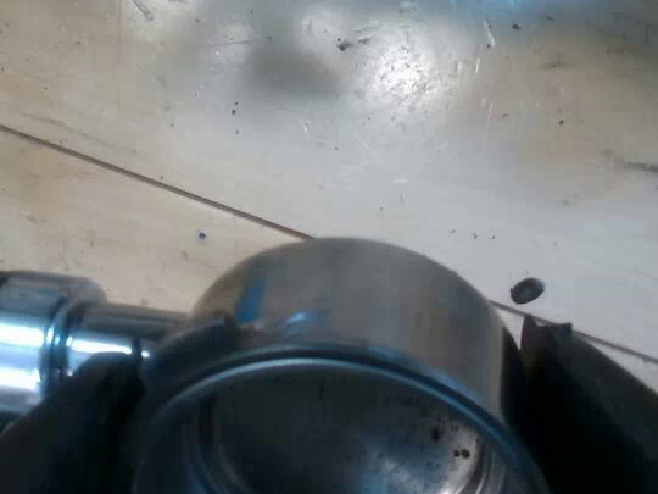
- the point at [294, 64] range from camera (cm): 28.3
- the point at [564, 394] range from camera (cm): 9.7
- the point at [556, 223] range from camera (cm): 27.1
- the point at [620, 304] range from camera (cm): 27.5
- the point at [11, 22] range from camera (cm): 32.2
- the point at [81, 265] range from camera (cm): 36.5
